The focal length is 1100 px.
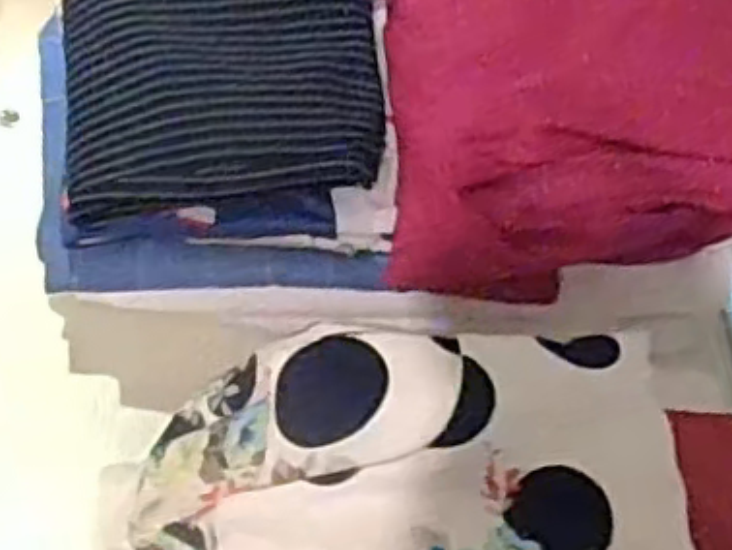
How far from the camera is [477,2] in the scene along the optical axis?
579mm

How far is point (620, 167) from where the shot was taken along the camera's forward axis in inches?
21.33

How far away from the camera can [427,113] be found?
56.4 cm

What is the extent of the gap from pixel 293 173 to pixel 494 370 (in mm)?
163

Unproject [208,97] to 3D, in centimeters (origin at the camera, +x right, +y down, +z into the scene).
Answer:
(-8.1, -8.9, 56.5)

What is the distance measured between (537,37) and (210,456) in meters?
0.264

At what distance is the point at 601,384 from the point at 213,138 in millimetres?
230

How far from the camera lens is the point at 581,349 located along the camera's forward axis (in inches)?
19.47

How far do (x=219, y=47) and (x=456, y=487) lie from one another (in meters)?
0.258

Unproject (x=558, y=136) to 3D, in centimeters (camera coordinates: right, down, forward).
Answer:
(9.2, -6.6, 54.7)

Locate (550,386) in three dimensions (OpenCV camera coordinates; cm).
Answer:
(7.9, 4.8, 47.8)

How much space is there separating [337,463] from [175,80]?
0.221 meters

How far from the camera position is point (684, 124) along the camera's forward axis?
554mm

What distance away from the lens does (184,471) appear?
0.523 meters

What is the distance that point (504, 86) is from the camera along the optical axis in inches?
22.08

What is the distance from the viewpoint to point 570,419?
18.60 inches

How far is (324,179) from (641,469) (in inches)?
8.59

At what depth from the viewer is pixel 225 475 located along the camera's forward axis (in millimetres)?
510
